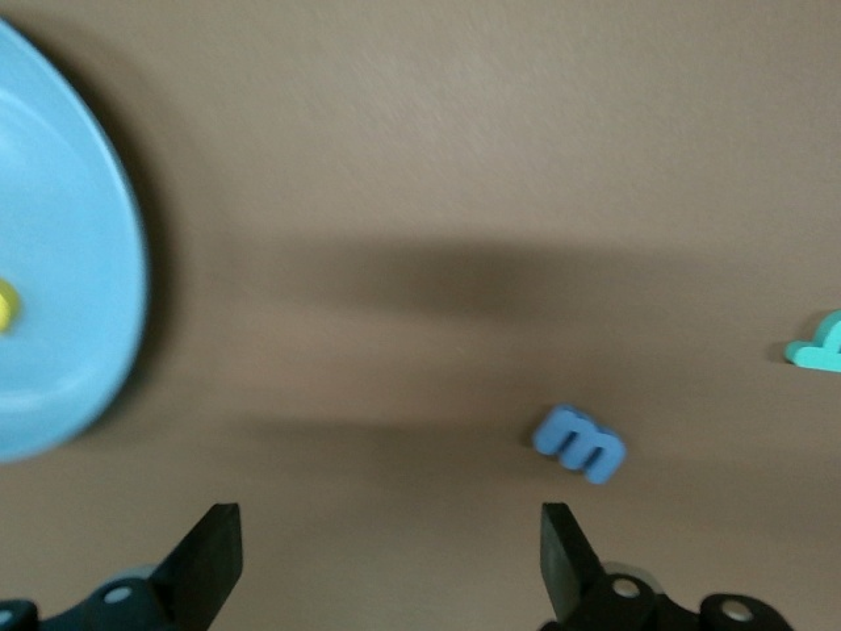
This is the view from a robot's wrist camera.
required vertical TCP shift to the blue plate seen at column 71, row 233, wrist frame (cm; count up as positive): 9.5
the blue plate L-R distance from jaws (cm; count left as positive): 14.1
